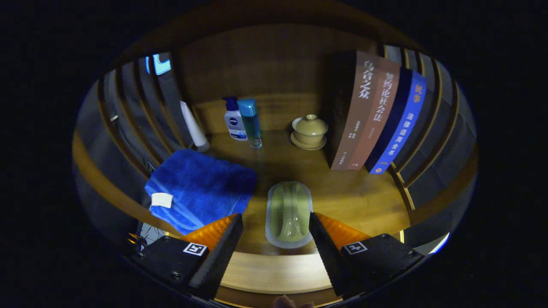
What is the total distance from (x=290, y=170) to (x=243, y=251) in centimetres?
19.7

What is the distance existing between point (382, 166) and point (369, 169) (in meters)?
0.033

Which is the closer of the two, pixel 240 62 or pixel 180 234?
pixel 180 234

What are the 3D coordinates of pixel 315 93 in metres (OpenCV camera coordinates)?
(0.092, -0.181, 0.294)

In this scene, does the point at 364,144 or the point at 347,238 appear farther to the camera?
the point at 364,144

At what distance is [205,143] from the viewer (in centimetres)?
33.4

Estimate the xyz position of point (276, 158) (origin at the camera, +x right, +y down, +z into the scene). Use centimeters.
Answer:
(-0.1, -0.2, 31.2)

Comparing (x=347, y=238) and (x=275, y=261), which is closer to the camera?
(x=347, y=238)

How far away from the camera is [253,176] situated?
0.785 feet

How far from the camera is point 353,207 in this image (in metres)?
0.213

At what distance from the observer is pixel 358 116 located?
0.176 metres

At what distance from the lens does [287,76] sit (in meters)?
0.263

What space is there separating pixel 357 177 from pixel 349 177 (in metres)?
0.020

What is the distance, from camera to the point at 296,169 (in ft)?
0.945

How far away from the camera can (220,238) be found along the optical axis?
0.282 feet

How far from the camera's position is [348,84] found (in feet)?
0.520

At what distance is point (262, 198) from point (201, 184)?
11.1 centimetres

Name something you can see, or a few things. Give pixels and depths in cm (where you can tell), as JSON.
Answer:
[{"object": "countertop", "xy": [351, 192], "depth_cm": 23.6}, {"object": "clear blue bottle", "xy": [250, 122]}]
